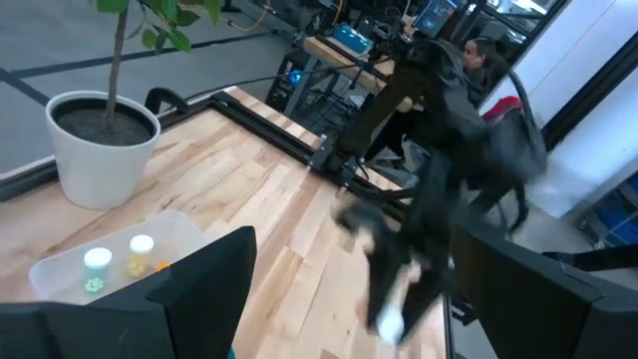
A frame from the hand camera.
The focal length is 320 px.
(1) Which is the more faraway one, the surface at [461, 76] or the surface at [153, 100]? Tell me briefly.
Solution: Looks like the surface at [153, 100].
(2) Tell me the distance from the viewpoint to the surface at [156, 206]. Report lengths in cm. Round it. Tell me briefly.
Solution: 54 cm, roughly.
(3) How far into the scene is the surface at [191, 183], counting from the camera? Report lengths in cm. Round it. Tell me briefly.
Solution: Estimated at 62 cm.
(4) Camera-to-surface at [326, 177] range? Report lengths in cm. Round it. Tell me briefly.
Solution: Depth: 86 cm.
(5) Camera-to-surface at [561, 164] range? Report lengths in cm. Round it. Tell me briefly.
Solution: 429 cm.
(6) Compute the depth of the surface at [623, 160] in camera coordinates. Report lengths in cm. Round it. Tell me briefly.
Solution: 391 cm, roughly.
(7) What distance is there between the surface at [326, 177] and the surface at [461, 76]? Report lengths in cm. Round it. Answer in a sentence.
Solution: That's roughly 45 cm.
